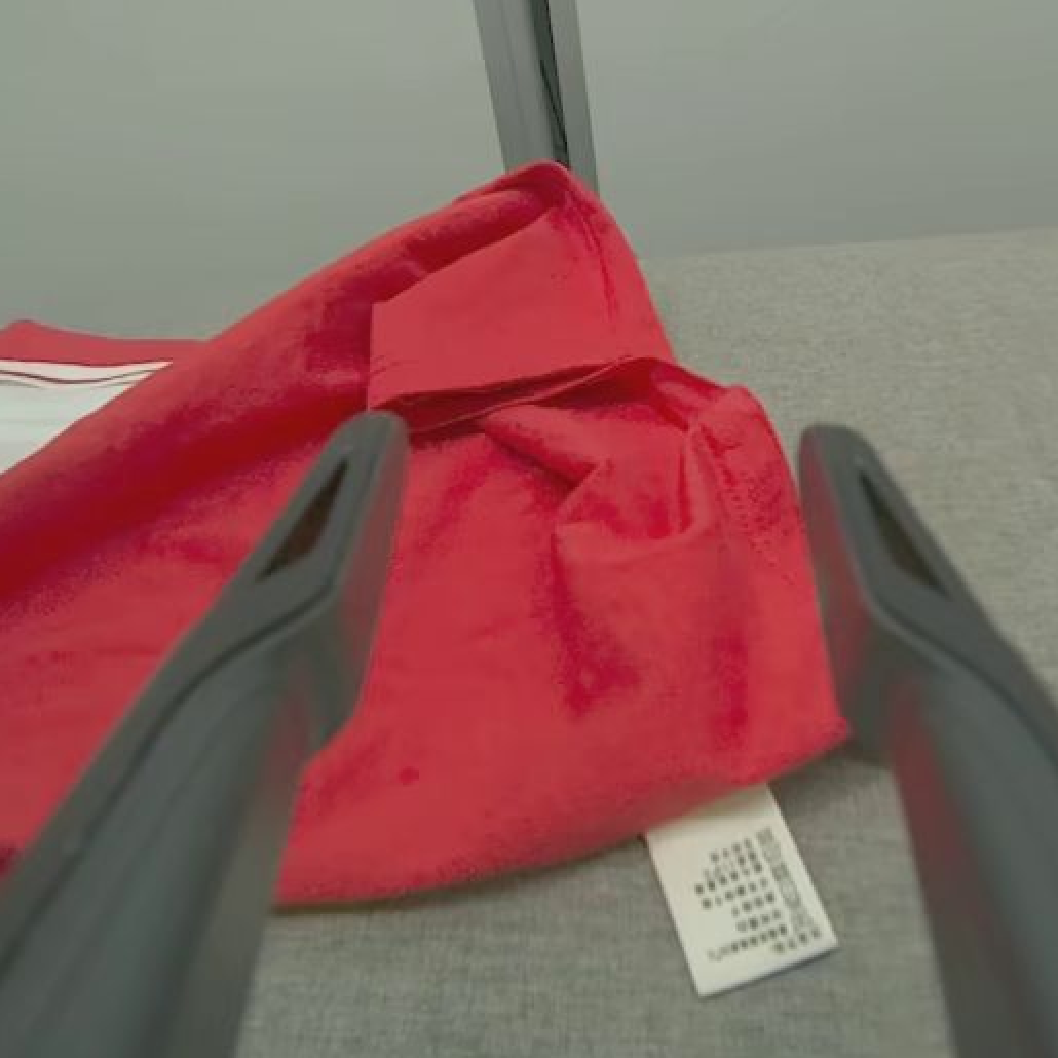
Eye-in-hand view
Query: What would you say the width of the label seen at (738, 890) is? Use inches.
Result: 1.0in
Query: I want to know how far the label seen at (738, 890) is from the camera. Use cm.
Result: 17.6cm
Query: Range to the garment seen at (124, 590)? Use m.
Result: 0.250m
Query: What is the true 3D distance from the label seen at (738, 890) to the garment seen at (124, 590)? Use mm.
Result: 167mm
